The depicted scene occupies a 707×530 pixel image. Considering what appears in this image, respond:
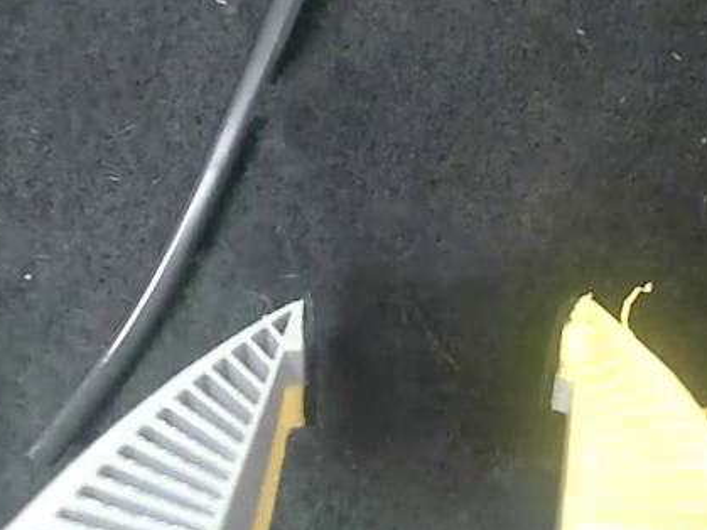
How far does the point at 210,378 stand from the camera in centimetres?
10.8

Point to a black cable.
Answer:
(233, 140)

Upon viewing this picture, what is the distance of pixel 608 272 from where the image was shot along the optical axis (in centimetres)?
13.3

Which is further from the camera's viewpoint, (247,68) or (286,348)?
(247,68)

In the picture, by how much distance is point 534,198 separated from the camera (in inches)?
5.24

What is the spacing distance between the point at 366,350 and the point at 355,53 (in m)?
0.054

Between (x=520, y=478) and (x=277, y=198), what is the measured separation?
0.220ft

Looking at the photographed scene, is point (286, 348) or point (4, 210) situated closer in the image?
point (286, 348)

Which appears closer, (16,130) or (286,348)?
(286,348)

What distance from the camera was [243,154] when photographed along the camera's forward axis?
0.141 meters

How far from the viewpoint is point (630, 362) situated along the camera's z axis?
0.350 feet

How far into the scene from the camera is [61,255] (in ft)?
0.490

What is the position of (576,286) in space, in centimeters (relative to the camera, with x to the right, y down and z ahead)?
(3.9, 0.4, 13.4)

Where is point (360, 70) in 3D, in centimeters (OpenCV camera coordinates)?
(0.1, -3.5, 13.7)

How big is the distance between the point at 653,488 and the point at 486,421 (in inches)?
2.14

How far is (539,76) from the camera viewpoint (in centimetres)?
13.2

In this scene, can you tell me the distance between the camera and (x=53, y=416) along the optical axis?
153 millimetres
